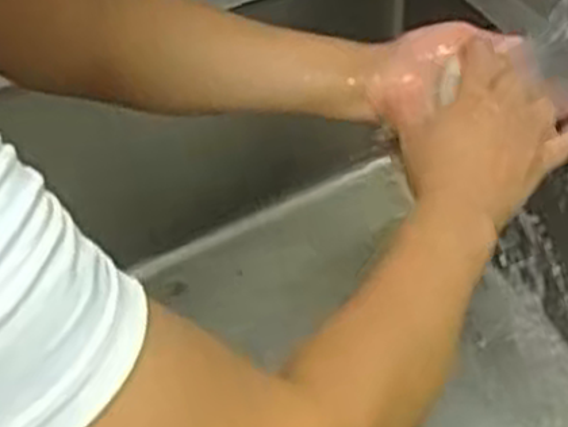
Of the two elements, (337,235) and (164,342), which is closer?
(164,342)

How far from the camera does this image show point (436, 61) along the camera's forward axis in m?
0.713

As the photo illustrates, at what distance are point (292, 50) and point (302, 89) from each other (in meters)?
0.030

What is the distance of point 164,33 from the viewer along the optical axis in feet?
2.184

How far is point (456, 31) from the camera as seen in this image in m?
0.706

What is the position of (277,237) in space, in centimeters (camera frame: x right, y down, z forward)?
(-0.6, 2.4, 110.9)

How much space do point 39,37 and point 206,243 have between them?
492 mm

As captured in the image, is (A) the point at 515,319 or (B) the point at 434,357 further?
(A) the point at 515,319

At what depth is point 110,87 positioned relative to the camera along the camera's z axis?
701 millimetres

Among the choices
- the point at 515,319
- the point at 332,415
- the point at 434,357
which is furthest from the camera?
the point at 515,319

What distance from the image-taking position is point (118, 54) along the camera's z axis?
0.671 metres

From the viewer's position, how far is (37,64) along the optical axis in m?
0.674

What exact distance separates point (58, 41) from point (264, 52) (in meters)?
0.130

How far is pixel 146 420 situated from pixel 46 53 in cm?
33.4

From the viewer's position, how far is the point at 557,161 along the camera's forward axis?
2.204 ft

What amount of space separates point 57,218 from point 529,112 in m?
0.373

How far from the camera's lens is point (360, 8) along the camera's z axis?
3.250ft

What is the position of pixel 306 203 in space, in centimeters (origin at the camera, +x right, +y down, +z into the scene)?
(2.4, -1.1, 113.6)

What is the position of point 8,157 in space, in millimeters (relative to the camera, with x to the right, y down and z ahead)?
(-91, -19, 370)

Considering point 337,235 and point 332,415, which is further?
point 337,235

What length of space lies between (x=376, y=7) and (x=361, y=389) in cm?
57.1

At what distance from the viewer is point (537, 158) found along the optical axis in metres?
0.649

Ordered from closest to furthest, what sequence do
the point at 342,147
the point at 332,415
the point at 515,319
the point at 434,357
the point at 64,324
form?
the point at 64,324 → the point at 332,415 → the point at 434,357 → the point at 515,319 → the point at 342,147
